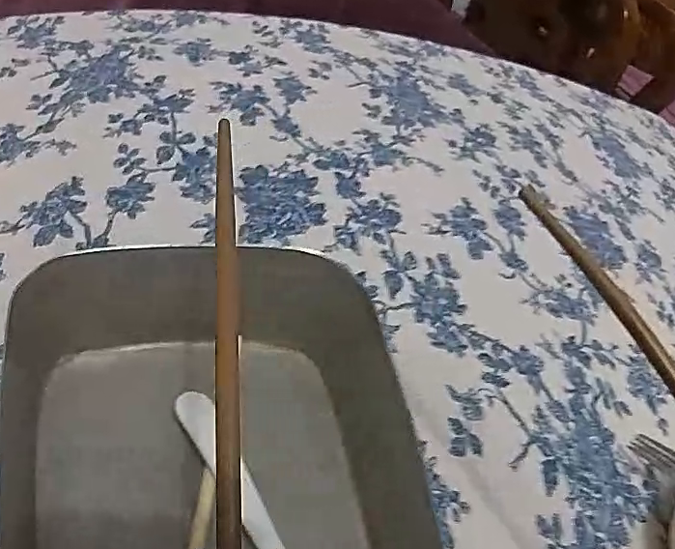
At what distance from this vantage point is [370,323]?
209mm

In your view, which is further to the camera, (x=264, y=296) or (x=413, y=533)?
(x=264, y=296)

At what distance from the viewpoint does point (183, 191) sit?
0.310m

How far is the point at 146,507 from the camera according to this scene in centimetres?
18.4

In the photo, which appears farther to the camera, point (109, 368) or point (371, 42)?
point (371, 42)

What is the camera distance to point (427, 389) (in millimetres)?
259

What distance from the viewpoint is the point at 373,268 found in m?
0.304

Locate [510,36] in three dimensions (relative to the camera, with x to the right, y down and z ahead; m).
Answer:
(0.301, -0.416, 0.932)

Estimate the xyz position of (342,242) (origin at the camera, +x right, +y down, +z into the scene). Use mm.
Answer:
(3, -17, 313)

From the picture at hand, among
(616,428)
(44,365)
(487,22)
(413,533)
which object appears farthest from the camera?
(487,22)

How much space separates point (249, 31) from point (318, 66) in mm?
77

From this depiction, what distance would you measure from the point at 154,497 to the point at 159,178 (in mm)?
186

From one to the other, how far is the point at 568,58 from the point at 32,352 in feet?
2.816

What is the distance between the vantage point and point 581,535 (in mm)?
230

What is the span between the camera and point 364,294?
0.211 metres

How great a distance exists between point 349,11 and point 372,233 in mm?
719

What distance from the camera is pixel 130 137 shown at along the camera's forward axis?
33.6 cm

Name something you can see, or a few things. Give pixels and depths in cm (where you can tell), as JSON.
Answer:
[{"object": "dark brown chopstick", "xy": [225, 346], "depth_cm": 14.2}, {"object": "grey metal tray", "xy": [37, 444]}, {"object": "pale chopstick", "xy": [196, 530], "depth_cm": 18.3}, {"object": "wooden chair", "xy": [606, 9], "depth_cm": 71.5}]
